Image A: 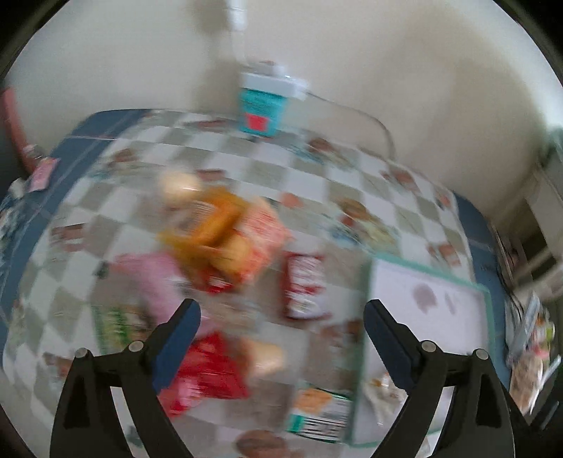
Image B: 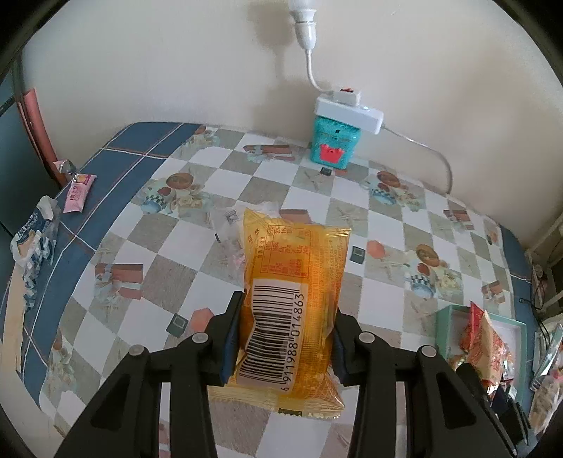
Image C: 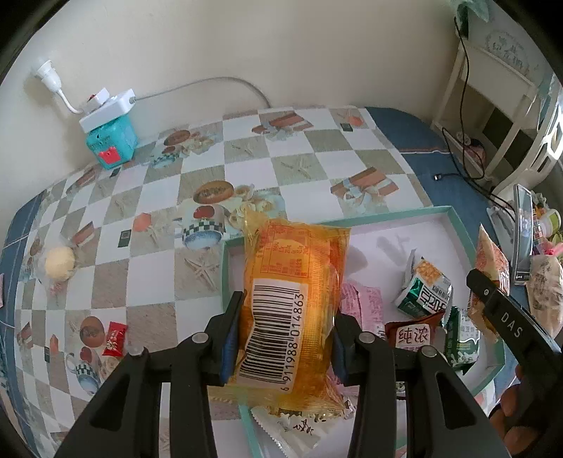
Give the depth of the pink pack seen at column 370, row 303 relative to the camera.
roughly 0.158 meters
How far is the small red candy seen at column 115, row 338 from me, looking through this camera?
roughly 0.161 meters
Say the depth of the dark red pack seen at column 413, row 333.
roughly 0.147 meters
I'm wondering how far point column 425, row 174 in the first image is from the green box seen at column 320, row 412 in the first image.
roughly 0.552 meters
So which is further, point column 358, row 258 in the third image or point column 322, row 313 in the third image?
point column 358, row 258 in the third image
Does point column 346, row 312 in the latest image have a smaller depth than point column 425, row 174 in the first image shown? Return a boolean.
true
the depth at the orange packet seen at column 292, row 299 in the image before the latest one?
roughly 0.088 meters
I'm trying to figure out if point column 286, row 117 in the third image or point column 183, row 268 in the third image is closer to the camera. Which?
point column 183, row 268 in the third image
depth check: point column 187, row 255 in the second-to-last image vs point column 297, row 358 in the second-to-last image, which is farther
point column 187, row 255 in the second-to-last image
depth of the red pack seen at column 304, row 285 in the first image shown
roughly 0.221 meters
